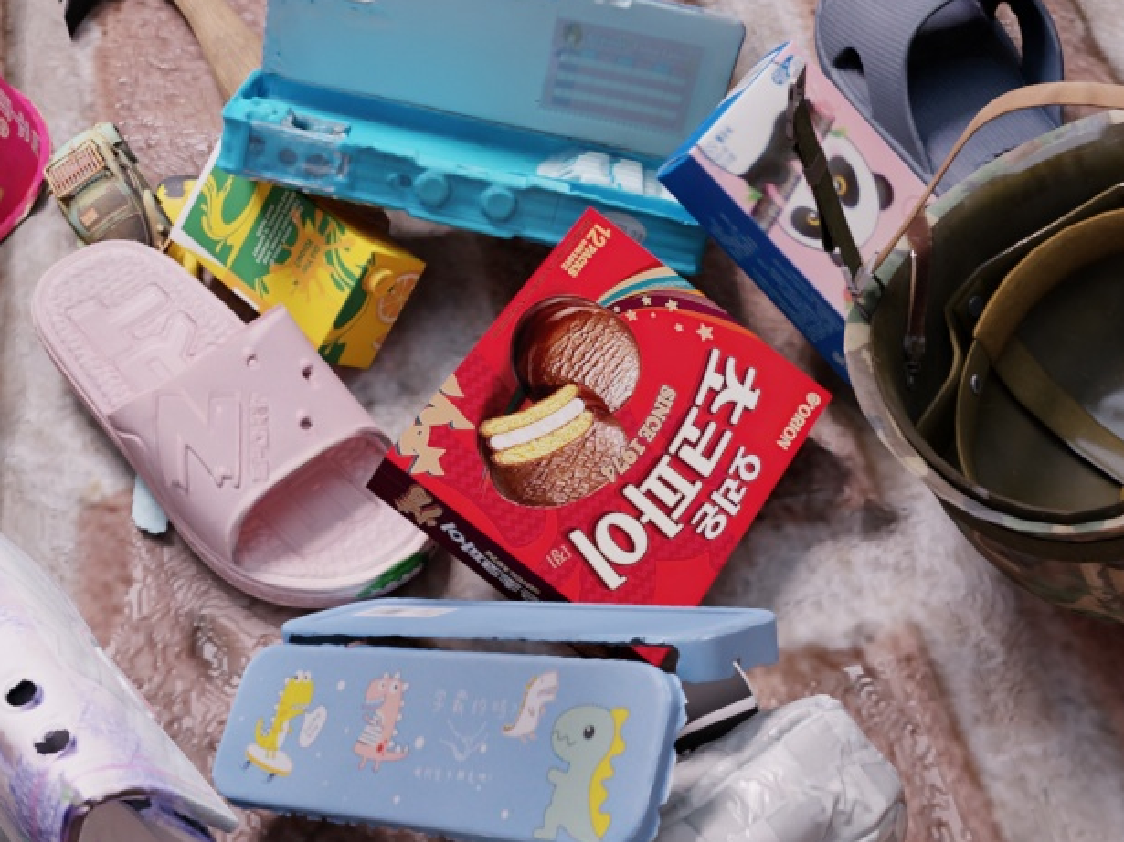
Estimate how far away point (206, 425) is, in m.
0.704
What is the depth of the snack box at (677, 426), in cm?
69.7
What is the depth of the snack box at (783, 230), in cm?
74.9
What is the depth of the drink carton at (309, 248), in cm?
79.6
